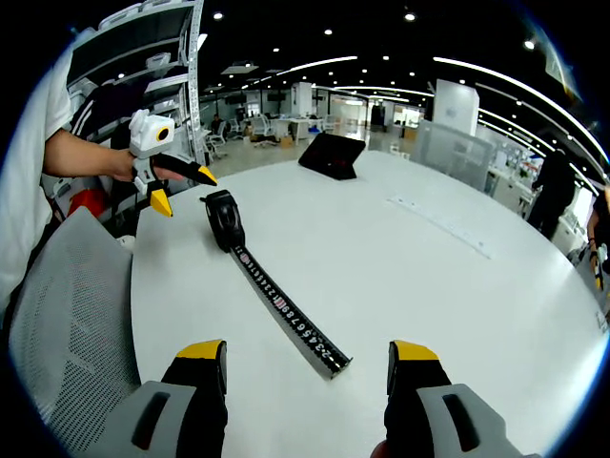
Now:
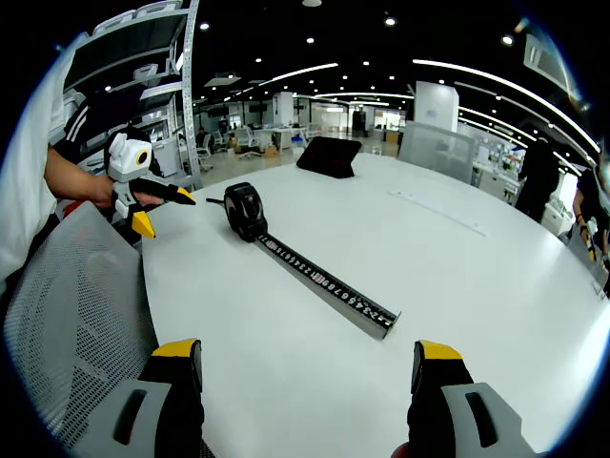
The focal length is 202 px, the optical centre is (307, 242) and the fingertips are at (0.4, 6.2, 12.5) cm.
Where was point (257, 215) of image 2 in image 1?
[234, 225]
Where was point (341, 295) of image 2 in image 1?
[298, 325]
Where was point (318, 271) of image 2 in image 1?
[281, 295]
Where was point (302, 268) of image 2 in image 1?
[267, 289]
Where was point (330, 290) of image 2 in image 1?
[288, 318]
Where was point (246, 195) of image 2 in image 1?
[222, 205]
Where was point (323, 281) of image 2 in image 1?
[284, 306]
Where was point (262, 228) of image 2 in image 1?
[239, 239]
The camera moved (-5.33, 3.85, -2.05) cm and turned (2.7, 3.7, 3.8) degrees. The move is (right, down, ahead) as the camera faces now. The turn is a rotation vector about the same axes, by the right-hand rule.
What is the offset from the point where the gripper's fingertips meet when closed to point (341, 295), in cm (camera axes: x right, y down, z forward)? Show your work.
Match in image 1: (298, 325)
Lens distortion: small
Corrected for the turn = (298, 325) rotated by (-2.7, -3.7, -3.8) degrees = (291, 338)
Parallax in x = 291 - 341 = -50 px
Pixels from centre = 291 - 307 = -16 px
Depth = (focal length * move right - pixels from centre * move ahead) / parallax = (202 * (-5.33) - (-16) * (-2.05)) / (-50) = (-1076.66 - 32.8) / (-50) = -1109.46 / (-50) = 22.2 cm
Right of the camera: about 3.8 cm
Down from the camera: about 6.0 cm
Offset = (right, down, depth) - fingertips = (3.8, 6.0, 22.2) - (0.4, 6.2, 12.5) = (3.4, -0.2, 9.7) cm
If I closed now, would that point be between the fingertips? no
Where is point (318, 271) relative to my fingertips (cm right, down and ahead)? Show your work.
Match in image 1: (281, 295)
Lens distortion: small
Corrected for the turn = (281, 295) rotated by (-2.7, -3.7, -3.8) degrees = (271, 308)
Parallax in x = 271 - 318 = -47 px
Pixels from centre = 271 - 307 = -36 px
Depth = (focal length * move right - pixels from centre * move ahead) / parallax = (202 * (-5.33) - (-36) * (-2.05)) / (-47) = (-1076.66 - 73.8) / (-47) = -1150.46 / (-47) = 24.5 cm
Right of the camera = (x - centre x) * depth / focal length = (318 - 307) * 24.5 / 202 = 1.3 cm
Down from the camera = (y - centre y) * depth / focal length = (271 - 242) * 24.5 / 202 = 3.5 cm
Offset = (right, down, depth) - fingertips = (1.3, 3.5, 24.5) - (0.4, 6.2, 12.5) = (0.9, -2.7, 12.0) cm
If I closed now, would that point be between the fingertips? no
